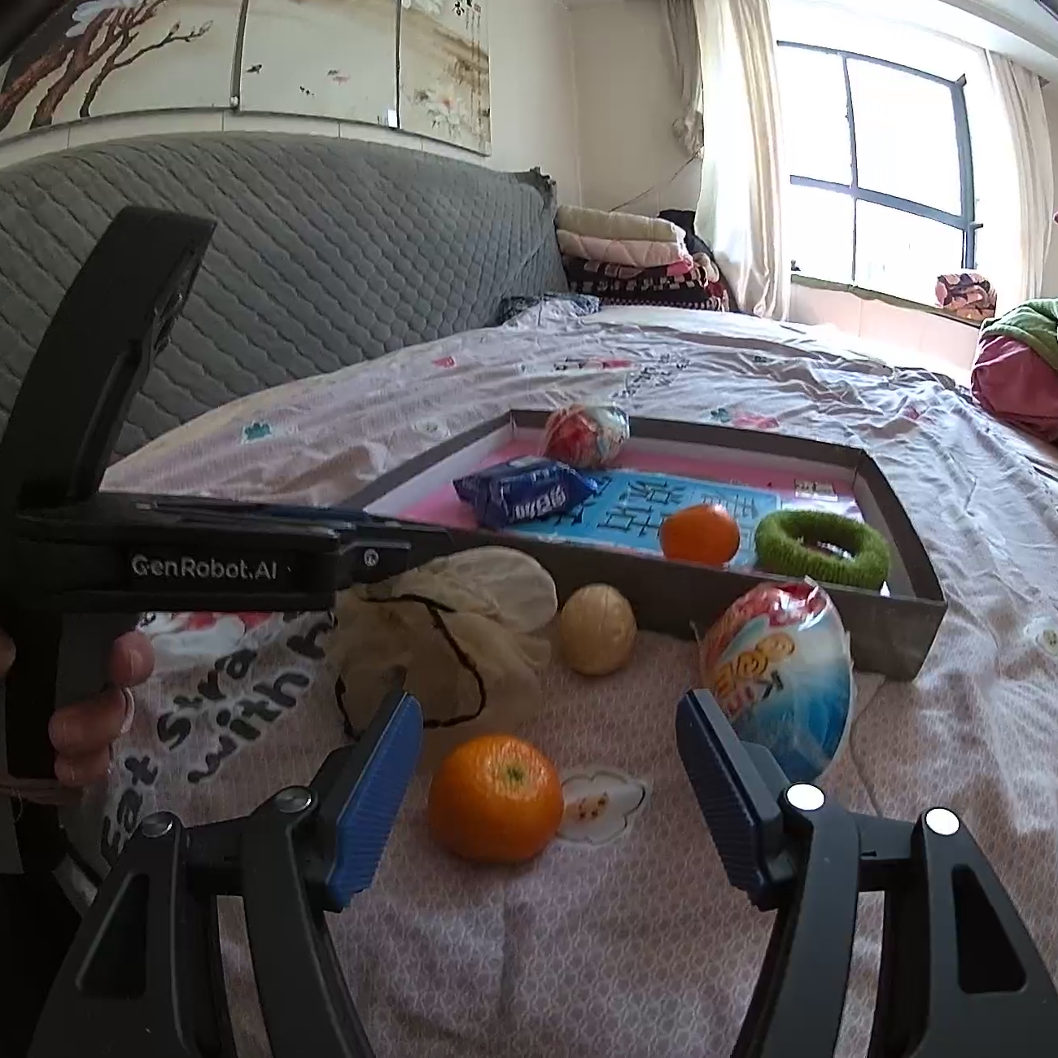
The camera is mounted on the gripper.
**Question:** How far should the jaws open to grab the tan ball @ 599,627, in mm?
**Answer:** About 30 millimetres

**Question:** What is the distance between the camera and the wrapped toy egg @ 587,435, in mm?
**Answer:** About 340 millimetres

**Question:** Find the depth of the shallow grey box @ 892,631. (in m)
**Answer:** About 0.162 metres

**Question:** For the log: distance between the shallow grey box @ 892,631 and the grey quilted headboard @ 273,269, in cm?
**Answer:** About 98.5 centimetres

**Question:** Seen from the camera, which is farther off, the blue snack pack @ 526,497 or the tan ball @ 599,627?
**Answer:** The blue snack pack

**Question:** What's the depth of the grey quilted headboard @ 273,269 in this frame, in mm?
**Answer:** About 670 millimetres

